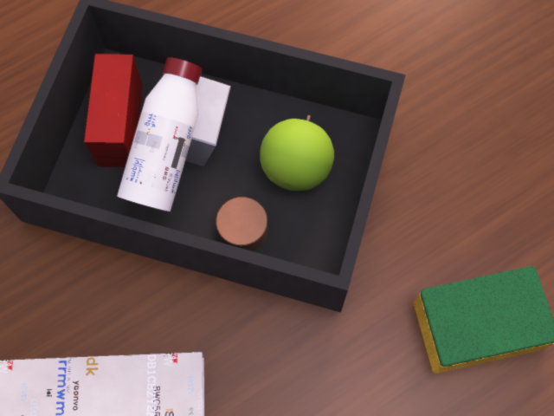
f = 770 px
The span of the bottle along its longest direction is 119 mm.
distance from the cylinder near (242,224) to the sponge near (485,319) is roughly 217 mm
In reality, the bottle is 44 mm wide.
